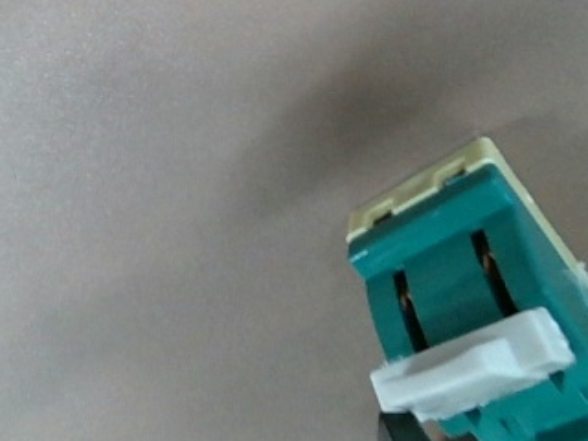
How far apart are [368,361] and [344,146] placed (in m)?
0.072

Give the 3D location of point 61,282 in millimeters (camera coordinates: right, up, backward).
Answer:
(-78, -21, -233)

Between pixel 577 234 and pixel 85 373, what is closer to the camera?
pixel 577 234

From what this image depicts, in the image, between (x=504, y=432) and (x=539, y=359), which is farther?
(x=504, y=432)

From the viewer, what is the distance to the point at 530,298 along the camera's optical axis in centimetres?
16.0

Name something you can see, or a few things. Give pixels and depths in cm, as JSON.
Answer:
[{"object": "handle", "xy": [473, 362], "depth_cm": 16.0}]

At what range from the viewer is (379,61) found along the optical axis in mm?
186

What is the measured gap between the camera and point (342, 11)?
181 mm

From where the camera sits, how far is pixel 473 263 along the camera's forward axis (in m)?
0.172

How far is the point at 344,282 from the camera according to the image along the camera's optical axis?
217 millimetres

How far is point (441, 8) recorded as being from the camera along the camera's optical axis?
0.582ft

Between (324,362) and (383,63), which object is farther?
(324,362)

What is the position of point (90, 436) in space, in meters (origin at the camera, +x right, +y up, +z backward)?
(-0.076, -0.080, -0.264)

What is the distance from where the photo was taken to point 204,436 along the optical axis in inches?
10.02

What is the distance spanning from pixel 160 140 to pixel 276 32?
1.86 inches

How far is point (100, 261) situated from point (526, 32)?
0.142 m

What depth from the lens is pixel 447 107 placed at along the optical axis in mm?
189

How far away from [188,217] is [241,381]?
0.062 meters
